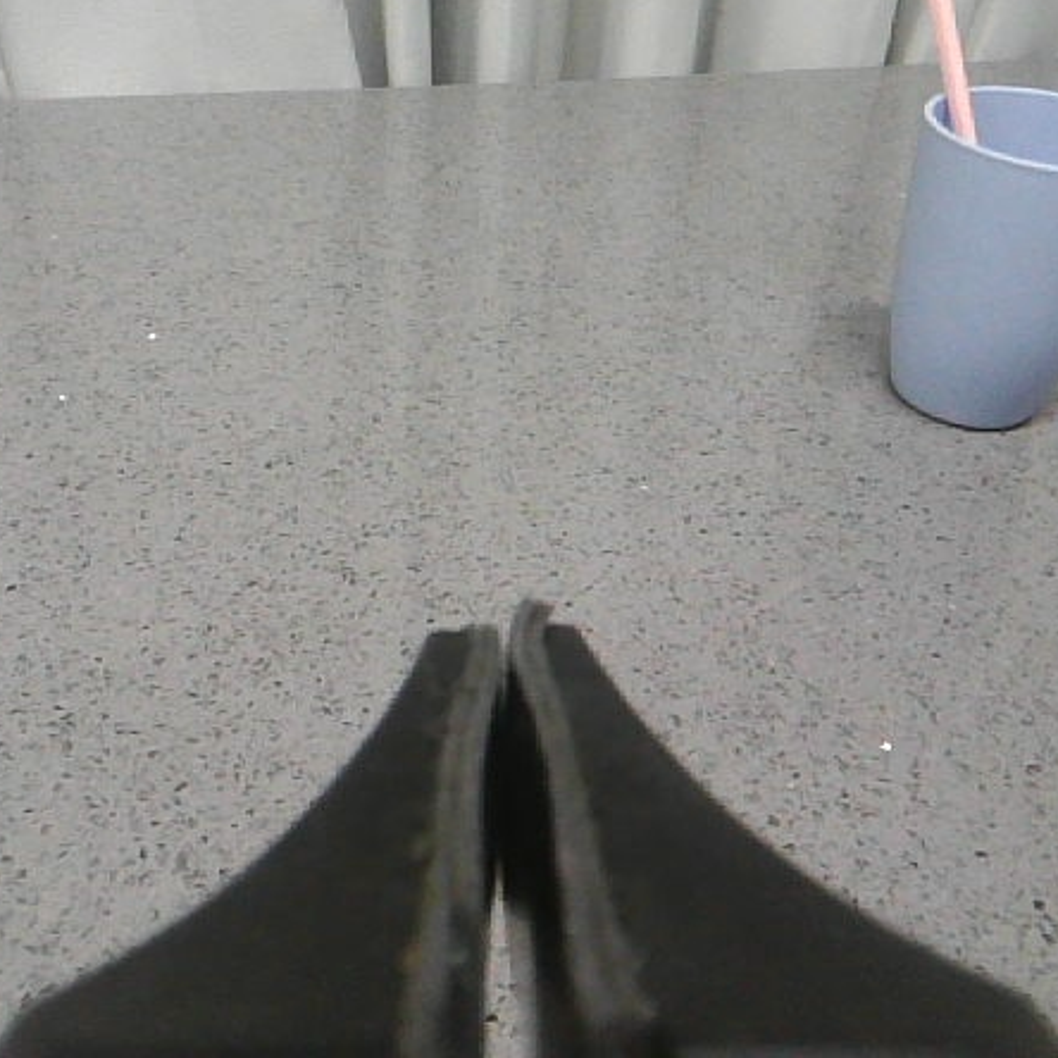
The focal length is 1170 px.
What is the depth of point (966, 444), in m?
0.418
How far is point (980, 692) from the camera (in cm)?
32.2
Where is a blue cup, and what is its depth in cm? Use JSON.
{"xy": [1025, 218], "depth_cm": 36.7}
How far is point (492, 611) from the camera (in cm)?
34.0
